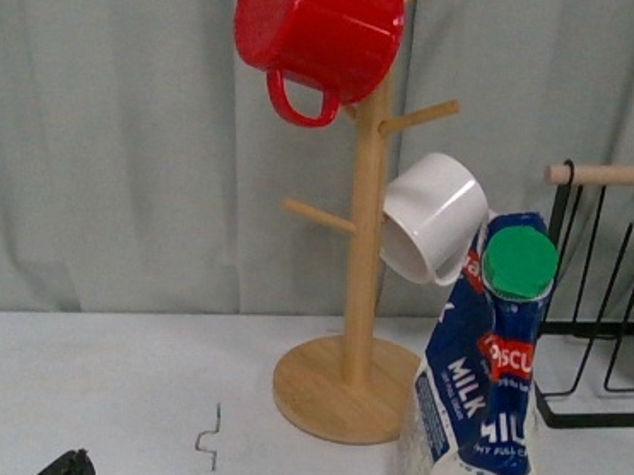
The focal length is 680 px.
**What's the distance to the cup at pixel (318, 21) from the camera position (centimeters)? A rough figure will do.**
34 cm

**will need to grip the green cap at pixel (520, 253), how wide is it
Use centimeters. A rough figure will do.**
3 cm

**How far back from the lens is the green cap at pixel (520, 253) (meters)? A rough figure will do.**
0.29 m

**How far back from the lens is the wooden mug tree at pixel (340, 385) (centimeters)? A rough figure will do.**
52 cm

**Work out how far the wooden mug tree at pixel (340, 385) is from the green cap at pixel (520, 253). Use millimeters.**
249 mm

